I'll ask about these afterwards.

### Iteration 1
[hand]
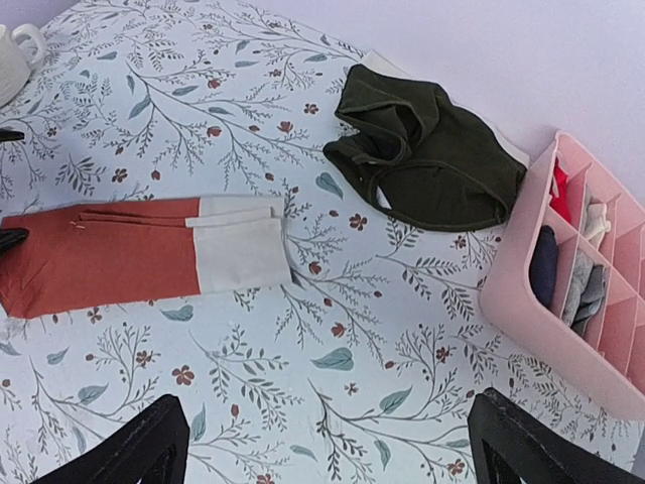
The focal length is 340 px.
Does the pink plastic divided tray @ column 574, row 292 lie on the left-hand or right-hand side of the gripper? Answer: right

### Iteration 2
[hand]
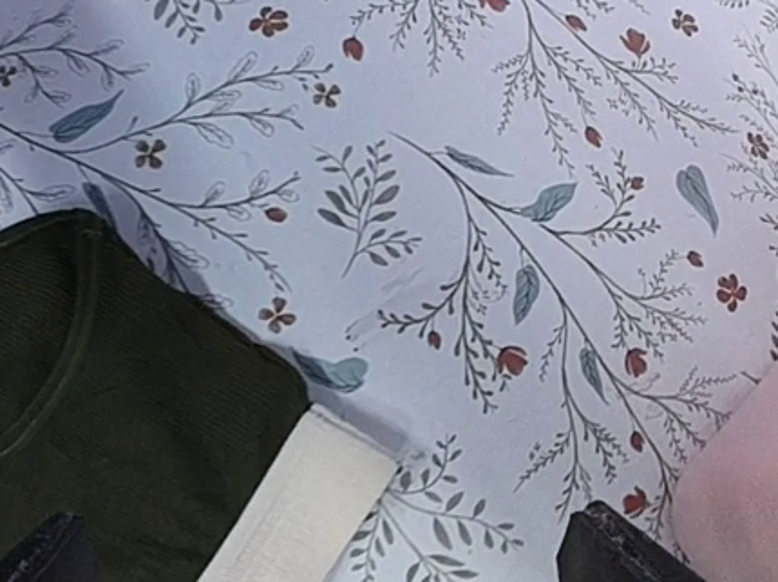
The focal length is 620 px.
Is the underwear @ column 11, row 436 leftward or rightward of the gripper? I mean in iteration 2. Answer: The answer is left.
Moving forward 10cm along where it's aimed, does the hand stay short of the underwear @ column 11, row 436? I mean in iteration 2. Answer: no
